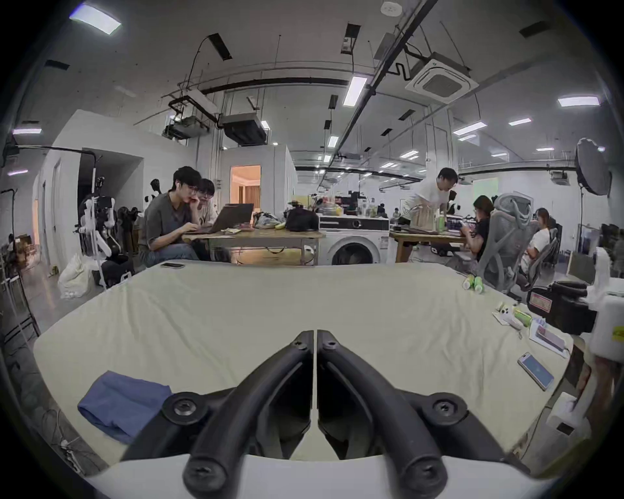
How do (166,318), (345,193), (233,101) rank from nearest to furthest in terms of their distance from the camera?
(166,318) → (233,101) → (345,193)

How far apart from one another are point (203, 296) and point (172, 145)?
18.870 feet

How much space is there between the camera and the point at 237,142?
509.0 centimetres

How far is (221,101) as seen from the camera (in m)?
4.051

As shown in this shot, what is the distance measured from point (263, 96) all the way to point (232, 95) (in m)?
1.127

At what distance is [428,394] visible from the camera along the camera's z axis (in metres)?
0.247

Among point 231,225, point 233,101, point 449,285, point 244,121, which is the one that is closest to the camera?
point 449,285

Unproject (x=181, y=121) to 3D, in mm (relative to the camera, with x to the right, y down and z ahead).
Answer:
(-3619, -3568, 3438)

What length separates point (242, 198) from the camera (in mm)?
6017

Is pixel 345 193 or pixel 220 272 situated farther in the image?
pixel 345 193

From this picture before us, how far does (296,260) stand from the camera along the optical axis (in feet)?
5.018

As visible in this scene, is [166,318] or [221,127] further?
[221,127]

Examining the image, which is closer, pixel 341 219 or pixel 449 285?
pixel 449 285

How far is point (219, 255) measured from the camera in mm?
1450

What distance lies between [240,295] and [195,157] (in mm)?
6233

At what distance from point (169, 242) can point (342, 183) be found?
7.984 m

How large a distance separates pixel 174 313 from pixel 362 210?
1.474 metres

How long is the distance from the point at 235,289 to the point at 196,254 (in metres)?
0.725

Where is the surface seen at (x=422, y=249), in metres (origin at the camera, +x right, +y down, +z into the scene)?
(2.763, -0.003, 4.118)

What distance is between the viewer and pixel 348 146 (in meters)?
7.677

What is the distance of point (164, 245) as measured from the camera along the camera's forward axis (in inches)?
41.49

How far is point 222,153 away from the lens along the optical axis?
17.466 ft

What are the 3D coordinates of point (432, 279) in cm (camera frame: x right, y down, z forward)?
(65.5, 15.9, 86.4)
